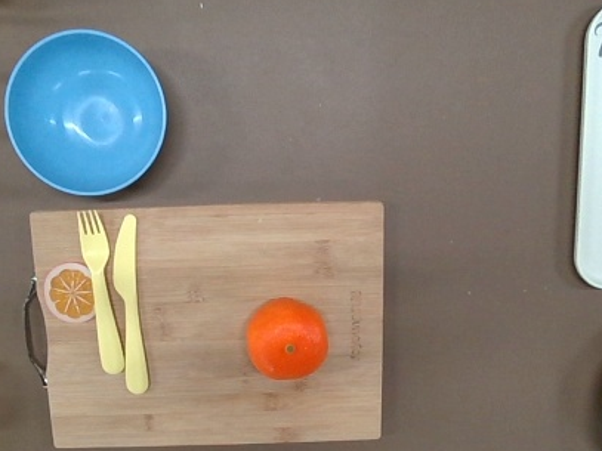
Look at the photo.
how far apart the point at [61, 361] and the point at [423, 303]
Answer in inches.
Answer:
I get 14.0 in.
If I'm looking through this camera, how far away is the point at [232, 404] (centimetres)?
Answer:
The camera is 55.0 cm from the point at [232, 404].
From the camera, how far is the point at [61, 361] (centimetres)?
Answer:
53.0 cm.
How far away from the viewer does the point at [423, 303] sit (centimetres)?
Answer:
Somewhere near 56.6 cm.
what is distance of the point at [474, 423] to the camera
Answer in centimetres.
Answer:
Looks like 58.3 cm.
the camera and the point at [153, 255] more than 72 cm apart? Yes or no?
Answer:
No.
